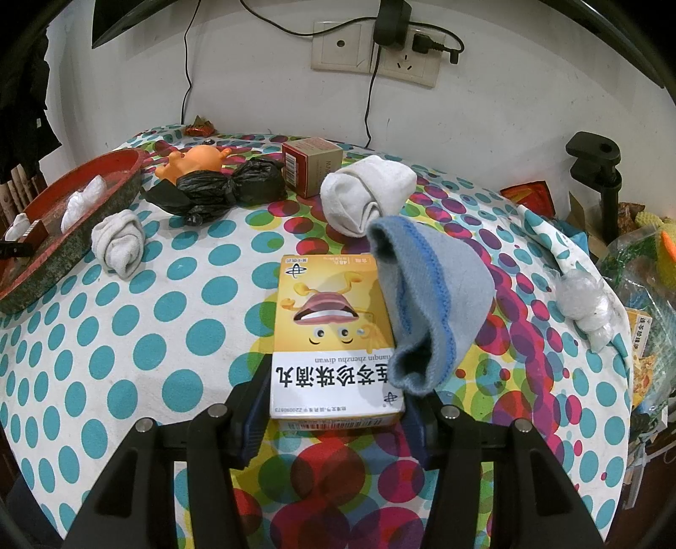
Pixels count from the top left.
How far from the yellow medicine box near (330, 338) is the blue sock near (430, 304)? Roughly is fine. Answer: ~47 millimeters.
Is the grey sock near (118, 243) less than 300 millimeters out from the lens? Answer: Yes.
Find the distance between the yellow medicine box near (330, 338) and the camera. Roughly is fine. Answer: ~105 millimeters.
Measure how much further back the point at (268, 117) is relative to the point at (490, 172). Roughly is fine. Answer: ~55 millimeters.
The point at (533, 282) or the point at (245, 141): which one is farther away from the camera? Answer: The point at (245, 141).
